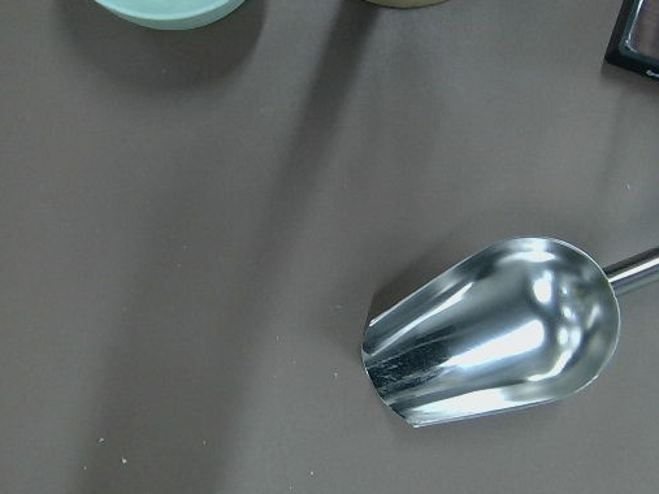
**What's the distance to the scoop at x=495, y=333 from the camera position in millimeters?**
Close to 364 millimeters.

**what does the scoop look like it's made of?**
shiny metal

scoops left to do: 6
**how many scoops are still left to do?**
there are 6 scoops left to do.

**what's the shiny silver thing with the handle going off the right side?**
it's a scoop.

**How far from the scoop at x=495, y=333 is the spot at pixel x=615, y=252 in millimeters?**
Straight line: 102 millimeters.

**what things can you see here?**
there's a shiny scoop, the edge of a pale green round item, a bit of a tan rounded item and the corner of something with a black frame, all on a grey-brown surface.

